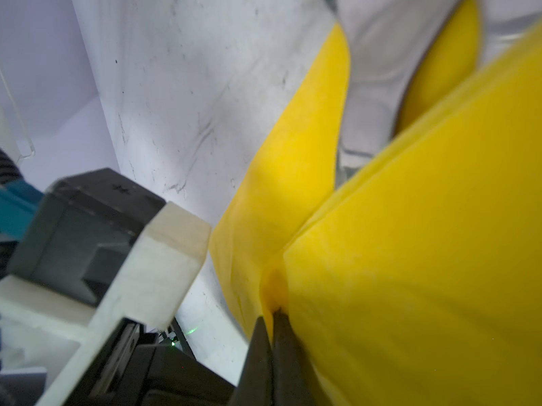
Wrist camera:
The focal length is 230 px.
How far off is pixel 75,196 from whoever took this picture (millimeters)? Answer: 60 millimeters from the camera.
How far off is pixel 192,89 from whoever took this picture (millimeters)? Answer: The camera is 111 millimeters from pixel 192,89.
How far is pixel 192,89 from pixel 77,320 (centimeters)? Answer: Approximately 9.7 centimeters.
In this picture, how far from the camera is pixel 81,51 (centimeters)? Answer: It's 41.3 centimeters away.
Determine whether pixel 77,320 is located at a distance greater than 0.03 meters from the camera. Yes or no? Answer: yes
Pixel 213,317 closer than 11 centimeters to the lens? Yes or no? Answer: no
